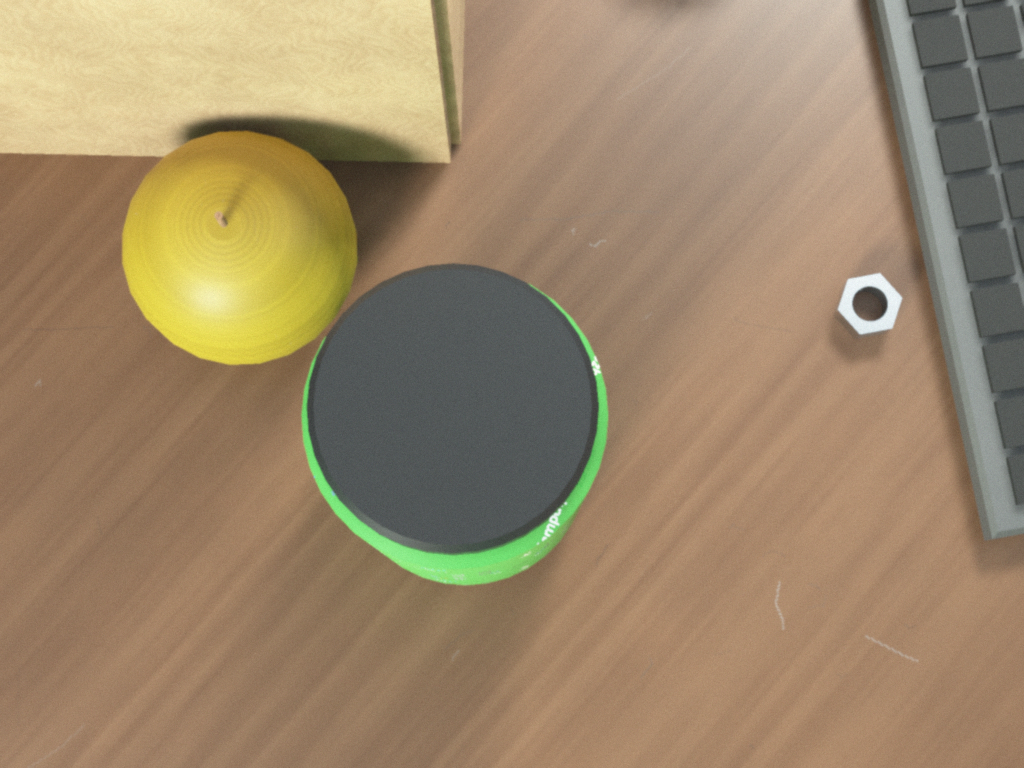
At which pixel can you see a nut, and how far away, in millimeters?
(880, 292), 613 millimeters

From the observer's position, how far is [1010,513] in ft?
1.953

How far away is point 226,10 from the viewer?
48.0 cm

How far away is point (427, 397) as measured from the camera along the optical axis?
1.521ft

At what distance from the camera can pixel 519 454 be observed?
1.514 feet

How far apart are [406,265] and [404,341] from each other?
6.25 inches

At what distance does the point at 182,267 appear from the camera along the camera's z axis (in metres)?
0.554

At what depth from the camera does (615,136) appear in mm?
628

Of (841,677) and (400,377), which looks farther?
(841,677)

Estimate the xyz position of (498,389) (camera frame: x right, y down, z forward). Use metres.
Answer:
(-0.003, 0.001, 0.464)

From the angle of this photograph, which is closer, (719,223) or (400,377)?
(400,377)

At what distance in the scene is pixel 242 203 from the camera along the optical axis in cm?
55.4

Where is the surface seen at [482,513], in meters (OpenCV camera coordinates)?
(-0.008, 0.033, 0.459)

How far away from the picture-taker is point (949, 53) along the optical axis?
615mm

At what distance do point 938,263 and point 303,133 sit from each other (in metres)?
0.218

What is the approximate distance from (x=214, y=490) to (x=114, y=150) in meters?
0.123

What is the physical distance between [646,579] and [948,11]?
0.221m

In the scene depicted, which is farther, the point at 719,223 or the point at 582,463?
the point at 719,223
